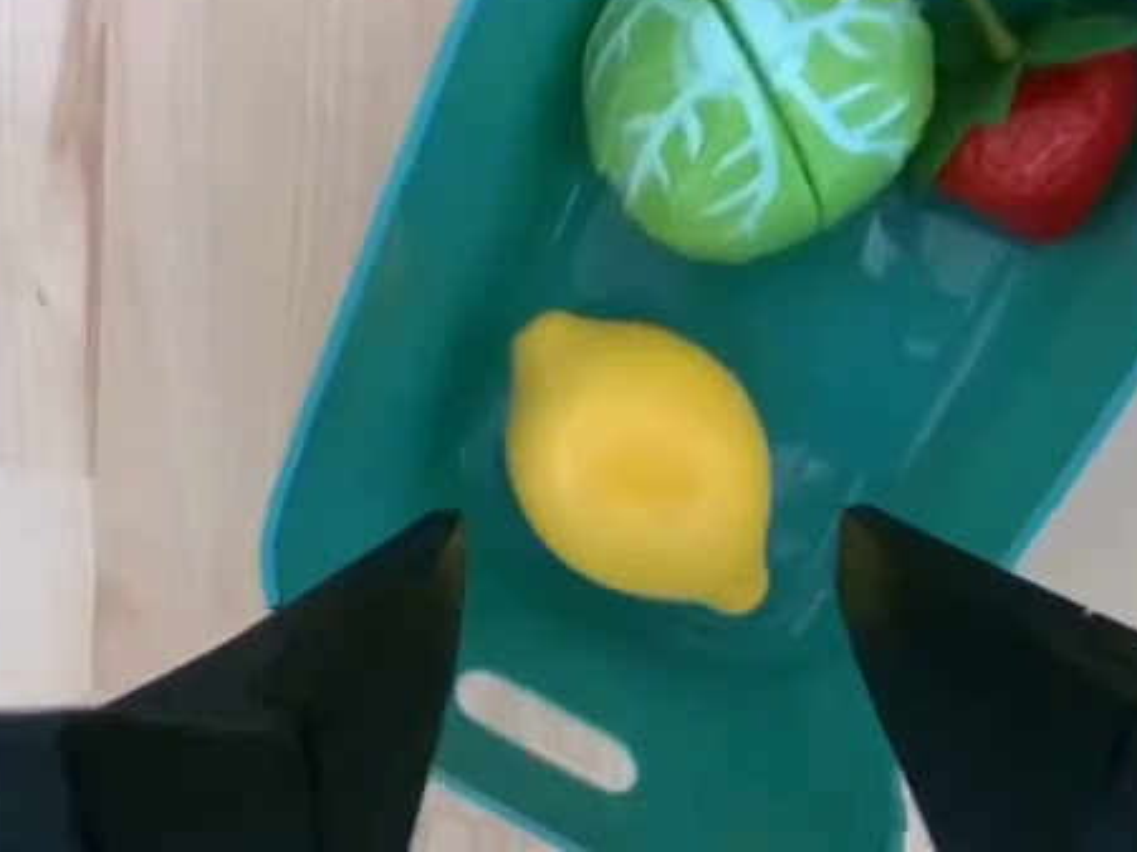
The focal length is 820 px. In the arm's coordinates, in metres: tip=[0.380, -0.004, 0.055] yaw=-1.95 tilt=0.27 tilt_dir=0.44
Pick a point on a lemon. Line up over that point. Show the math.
Lemon: pixel (640, 471)
Where the gripper would land: (659, 511)
Gap right in the image ≈ -0.004 m
Gap up in the image ≈ 0.006 m
Image right, in the arm's axes = (cos(yaw), sin(yaw)) = (cos(-1.95), sin(-1.95)) = (-0.370, -0.929)
Image up, in the arm's axes = (-sin(yaw), cos(yaw)) = (0.929, -0.370)
Move = gap right × image right + gap up × image up = -0.004 × (-0.370, -0.929) + 0.006 × (0.929, -0.370) = (0.007, 0.001) m
Goal = tip + move = (0.380, -0.004) + (0.007, 0.001) = (0.387, -0.003) m
Distance to move = √(0.007² + 0.001²) = 0.007 m
Lined up already (within 0.02 m)? 0.007 < 0.02, so yes
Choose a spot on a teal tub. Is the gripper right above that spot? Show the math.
Teal tub: pixel (392, 451)
Where the gripper would land: (659, 511)
Gap right in the image ≈ -0.048 m
Gap up in the image ≈ 0.004 m
Image right, in the arm's axes = (cos(yaw), sin(yaw)) = (cos(-1.95), sin(-1.95)) = (-0.370, -0.929)
Image up, in the arm's axes = (-sin(yaw), cos(yaw)) = (0.929, -0.370)
Move = gap right × image right + gap up × image up = -0.048 × (-0.370, -0.929) + 0.004 × (0.929, -0.370) = (0.021, 0.043) m
Goal = tip + move = (0.380, -0.004) + (0.021, 0.043) = (0.401, 0.039) m
Distance to move = √(0.021² + 0.043²) = 0.048 m
Lined up (within 0.02 m)? 0.048 ≥ 0.02, so no
